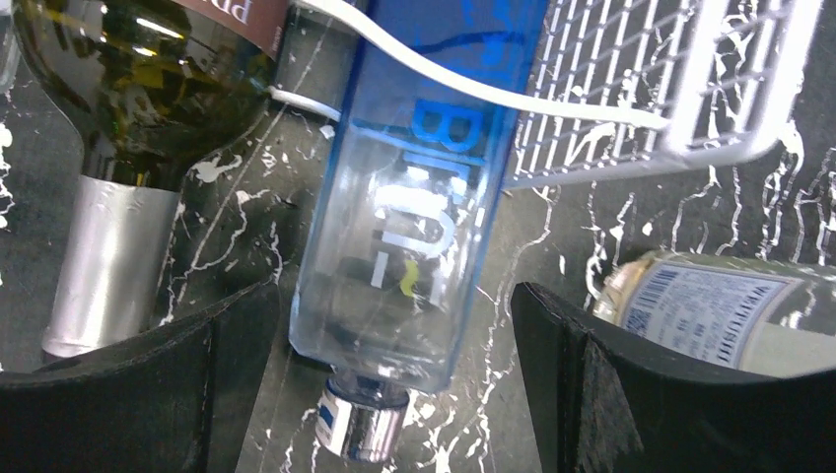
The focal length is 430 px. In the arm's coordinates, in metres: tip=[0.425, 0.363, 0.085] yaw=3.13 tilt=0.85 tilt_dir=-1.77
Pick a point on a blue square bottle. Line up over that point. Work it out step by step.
Blue square bottle: pixel (414, 218)
Where the gripper would land: (396, 291)
Gap right in the image ~ 0.005 m
Gap up in the image ~ 0.025 m
Image right, in the arm's axes = (cos(yaw), sin(yaw)) = (cos(3.13), sin(3.13)) = (-1.000, 0.012)
Image up, in the arm's axes = (-sin(yaw), cos(yaw)) = (-0.012, -1.000)
Move = gap right * image right + gap up * image up = 0.005 * (-1.000, 0.012) + 0.025 * (-0.012, -1.000) = (-0.005, -0.025) m
New position = tip + move = (0.425, 0.363) + (-0.005, -0.025) = (0.420, 0.338) m
Distance to move = sqrt((-0.005)**2 + (-0.025)**2) = 0.025 m
Already lined up (within 0.02 m)? 0.025 >= 0.02, so no
